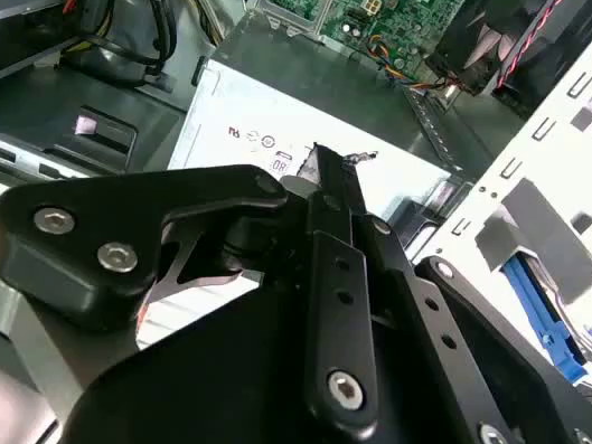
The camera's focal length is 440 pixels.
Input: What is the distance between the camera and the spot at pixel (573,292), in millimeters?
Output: Its depth is about 290 mm.
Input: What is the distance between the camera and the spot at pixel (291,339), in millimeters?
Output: Its depth is about 80 mm.
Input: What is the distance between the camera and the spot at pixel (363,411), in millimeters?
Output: Its depth is about 62 mm.
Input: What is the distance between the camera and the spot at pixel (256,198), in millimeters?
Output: Its depth is about 105 mm.
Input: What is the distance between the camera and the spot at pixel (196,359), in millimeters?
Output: Its depth is about 69 mm.
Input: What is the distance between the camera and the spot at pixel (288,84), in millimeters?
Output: Its depth is about 216 mm.
